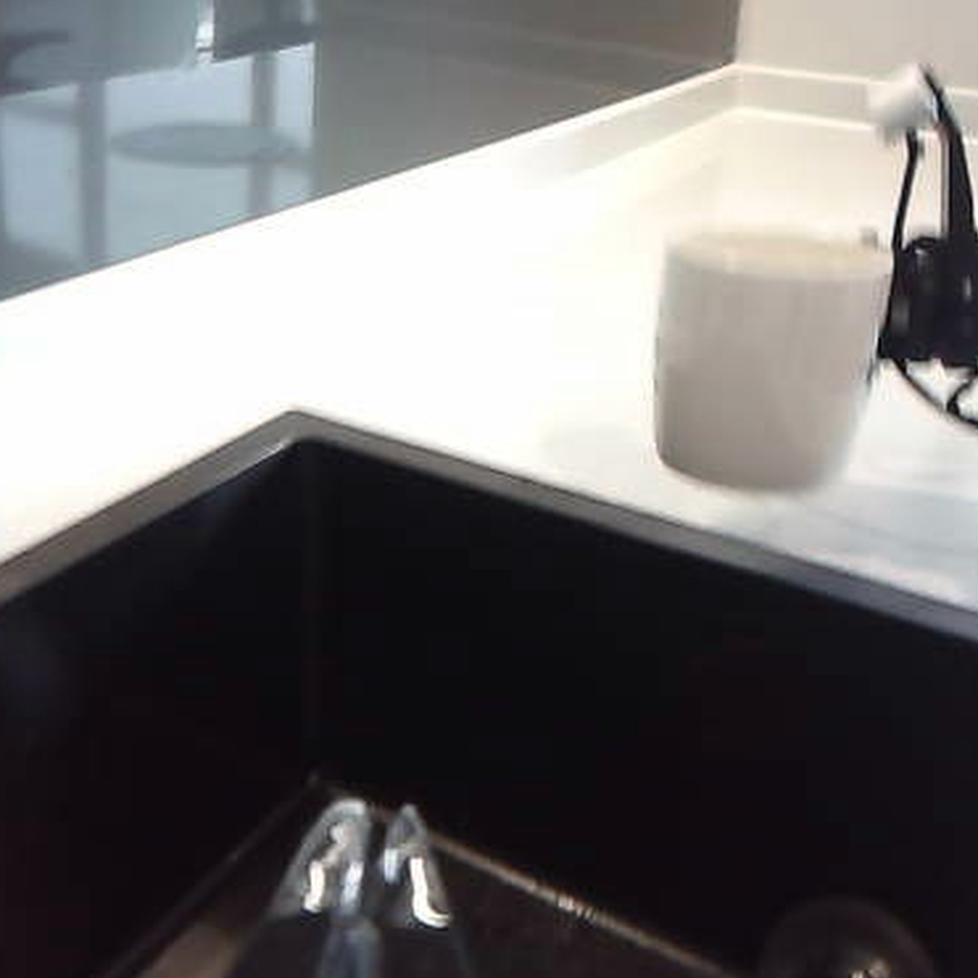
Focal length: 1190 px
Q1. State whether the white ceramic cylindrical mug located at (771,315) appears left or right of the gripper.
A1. With the gripper as reference, the white ceramic cylindrical mug located at (771,315) sits to the right.

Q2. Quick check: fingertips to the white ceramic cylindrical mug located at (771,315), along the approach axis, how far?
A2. The approach depth from the fingertips to the white ceramic cylindrical mug located at (771,315) is about 12.6 inches.

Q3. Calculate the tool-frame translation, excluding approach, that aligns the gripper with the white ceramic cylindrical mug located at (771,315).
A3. The in-plane displacement from the gripper axis to the white ceramic cylindrical mug located at (771,315) amounts to 4.1 inches right and 4.1 inches down.

